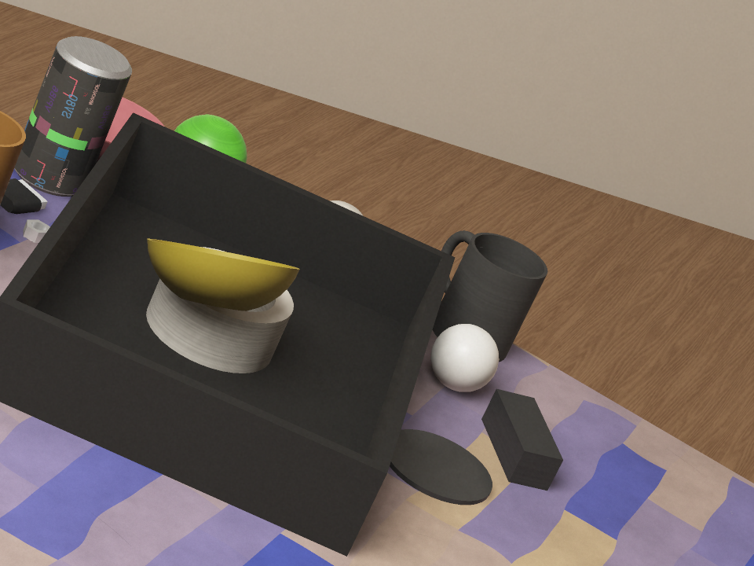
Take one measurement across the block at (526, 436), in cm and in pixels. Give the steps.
Physical size: about 4.6 cm
Edge pixels: (495, 452), (547, 427)
Size in pixels = sqrt((547 - 495)^2 + (452 - 427)^2) = 58 px
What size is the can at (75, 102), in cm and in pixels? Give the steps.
Physical size: about 13.4 cm
Edge pixels: (41, 191), (100, 42)
Size in pixels = sqrt((100 - 41)^2 + (191 - 42)^2) = 160 px
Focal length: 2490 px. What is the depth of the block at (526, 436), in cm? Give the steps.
Depth = focal length * physical size / size in pixels = 2490 * 4.6 / 58 = 197.5 cm
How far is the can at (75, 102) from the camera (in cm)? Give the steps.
Depth = focal length * physical size / size in pixels = 2490 * 13.4 / 160 = 208.5 cm
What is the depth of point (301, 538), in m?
1.785
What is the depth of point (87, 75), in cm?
203.9
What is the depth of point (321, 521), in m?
1.781
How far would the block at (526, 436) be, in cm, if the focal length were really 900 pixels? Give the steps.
Depth = focal length * physical size / size in pixels = 900 * 4.6 / 58 = 71.4 cm
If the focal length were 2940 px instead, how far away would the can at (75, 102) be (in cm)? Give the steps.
Depth = focal length * physical size / size in pixels = 2940 * 13.4 / 160 = 246.2 cm
